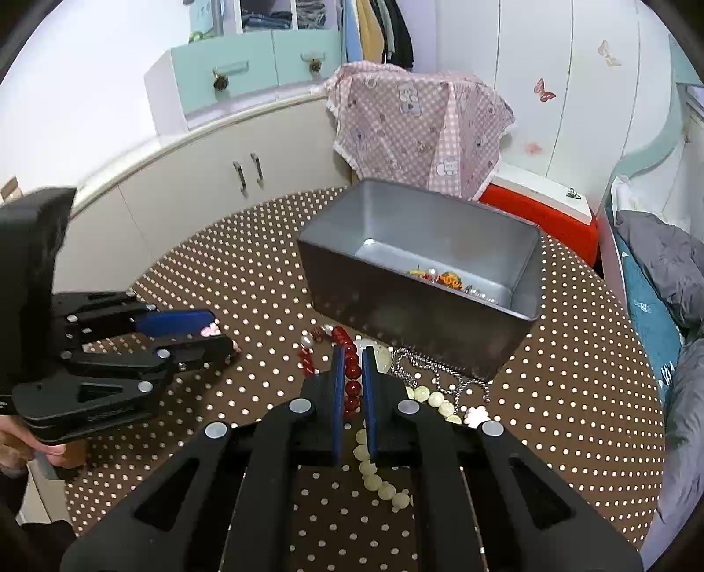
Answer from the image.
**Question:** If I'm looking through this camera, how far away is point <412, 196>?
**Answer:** Point <412, 196> sits about 19.8 cm away.

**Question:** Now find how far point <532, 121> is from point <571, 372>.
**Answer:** About 148.9 cm.

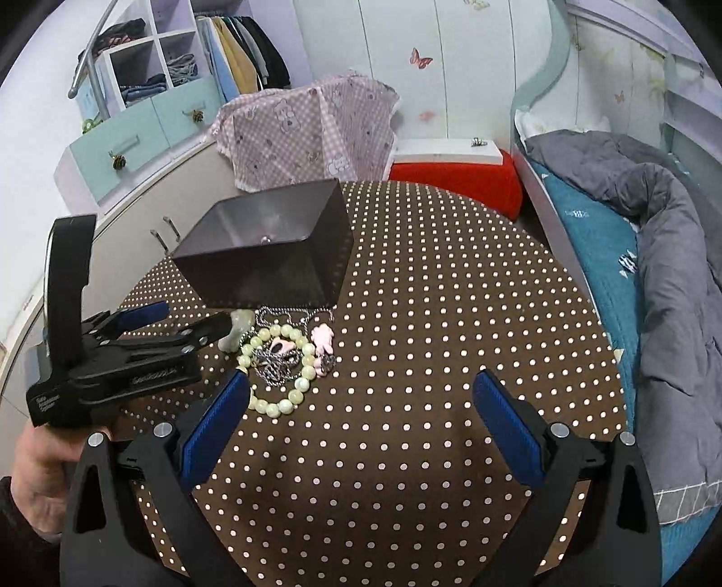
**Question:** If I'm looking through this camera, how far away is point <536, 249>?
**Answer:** Point <536, 249> sits about 22.1 cm away.

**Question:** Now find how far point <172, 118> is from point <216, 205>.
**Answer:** About 92.6 cm.

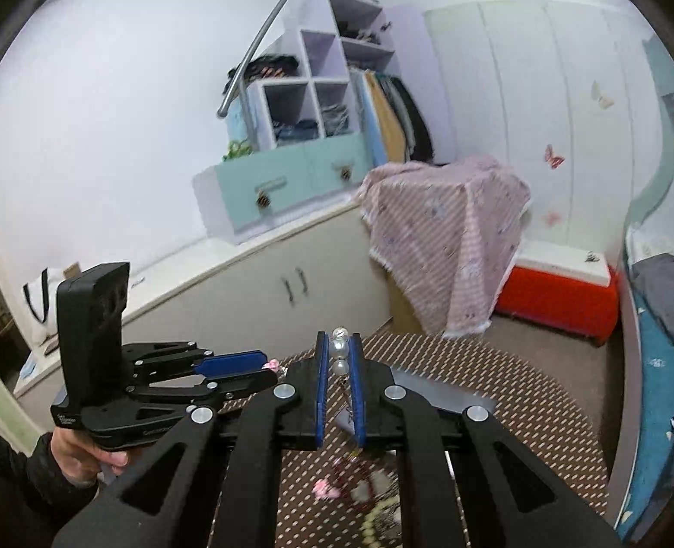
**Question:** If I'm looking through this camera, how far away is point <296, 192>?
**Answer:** Point <296, 192> sits about 99.4 cm away.

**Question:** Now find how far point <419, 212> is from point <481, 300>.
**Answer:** About 40.4 cm.

